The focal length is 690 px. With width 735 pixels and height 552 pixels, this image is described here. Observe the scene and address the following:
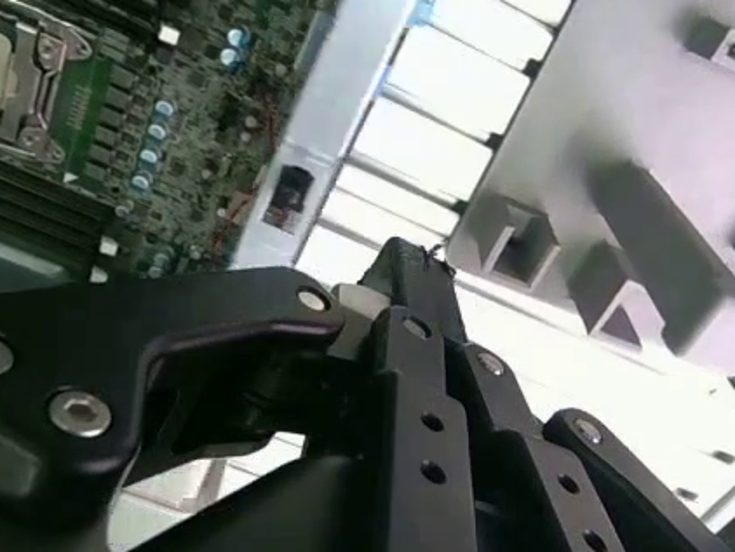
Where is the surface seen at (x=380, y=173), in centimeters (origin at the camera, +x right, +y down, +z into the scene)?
(0.7, -5.4, 36.9)

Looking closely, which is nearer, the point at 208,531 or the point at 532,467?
the point at 208,531

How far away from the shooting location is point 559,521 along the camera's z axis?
0.083 meters

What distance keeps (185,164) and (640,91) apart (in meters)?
0.226

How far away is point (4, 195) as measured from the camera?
1.181 feet

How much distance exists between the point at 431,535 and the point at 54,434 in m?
0.040

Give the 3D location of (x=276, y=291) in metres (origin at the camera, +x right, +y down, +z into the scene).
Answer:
(-0.015, 0.003, 0.111)

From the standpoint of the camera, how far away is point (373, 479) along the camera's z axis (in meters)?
0.081

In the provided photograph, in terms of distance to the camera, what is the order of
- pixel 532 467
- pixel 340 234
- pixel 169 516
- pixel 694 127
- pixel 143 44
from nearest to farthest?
pixel 532 467, pixel 169 516, pixel 143 44, pixel 694 127, pixel 340 234

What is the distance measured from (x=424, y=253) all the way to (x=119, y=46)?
0.751ft

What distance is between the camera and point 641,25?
32.3 cm

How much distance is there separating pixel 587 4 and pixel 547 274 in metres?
0.139

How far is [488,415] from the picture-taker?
10.9 cm

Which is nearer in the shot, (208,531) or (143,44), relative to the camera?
(208,531)

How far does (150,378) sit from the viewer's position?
8.6 centimetres

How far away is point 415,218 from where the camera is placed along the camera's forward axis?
38.0 centimetres

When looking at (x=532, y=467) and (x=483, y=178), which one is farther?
(x=483, y=178)

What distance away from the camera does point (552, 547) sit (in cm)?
8.0

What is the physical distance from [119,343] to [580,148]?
311 mm

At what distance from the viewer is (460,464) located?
8.7 centimetres

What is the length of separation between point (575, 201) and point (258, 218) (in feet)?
0.717

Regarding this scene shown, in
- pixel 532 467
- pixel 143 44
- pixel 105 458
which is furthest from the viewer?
pixel 143 44

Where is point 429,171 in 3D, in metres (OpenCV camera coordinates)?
(0.033, -0.055, 0.368)
